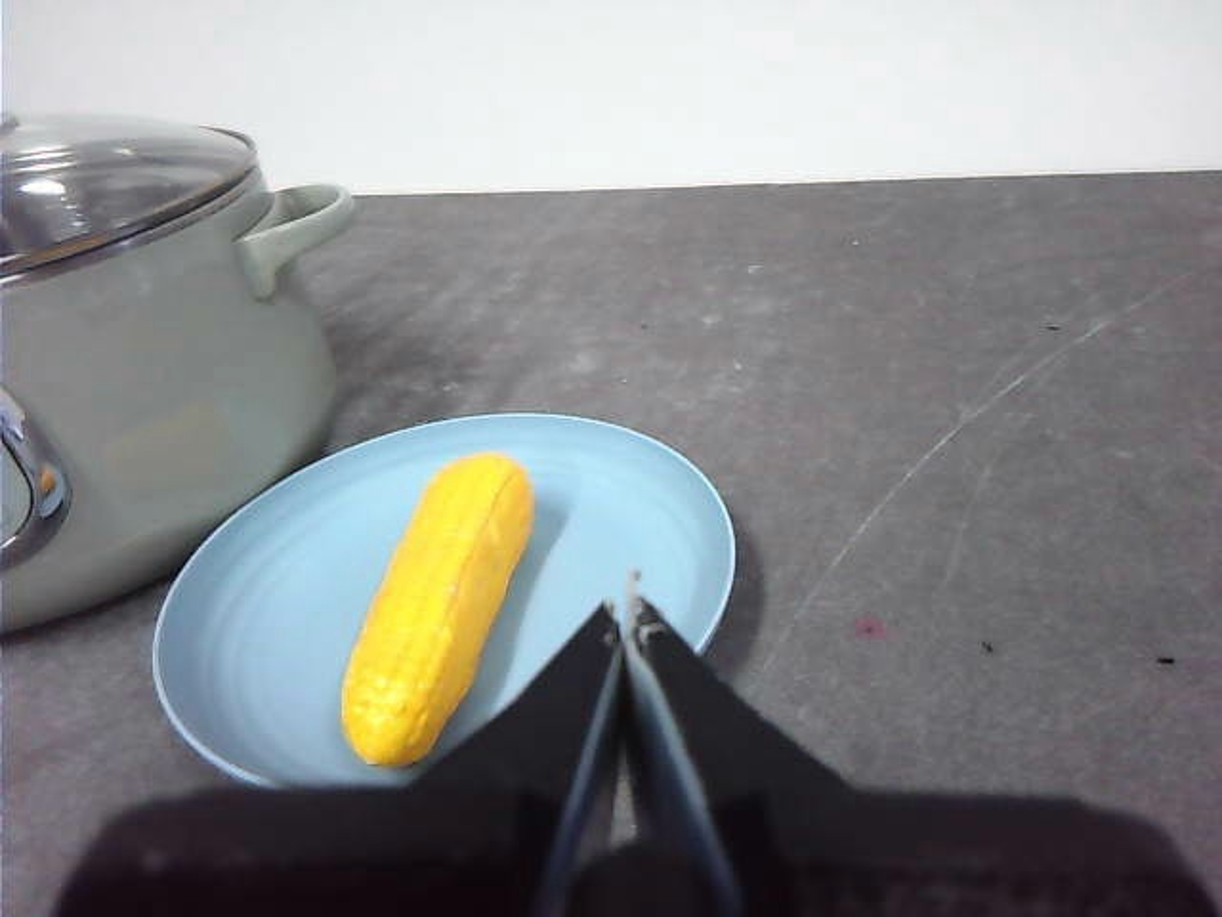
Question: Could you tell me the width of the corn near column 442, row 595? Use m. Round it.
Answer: roughly 0.04 meters

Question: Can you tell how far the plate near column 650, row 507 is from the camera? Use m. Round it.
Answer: roughly 0.35 meters

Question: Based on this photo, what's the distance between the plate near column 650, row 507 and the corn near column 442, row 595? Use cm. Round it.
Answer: roughly 11 centimeters

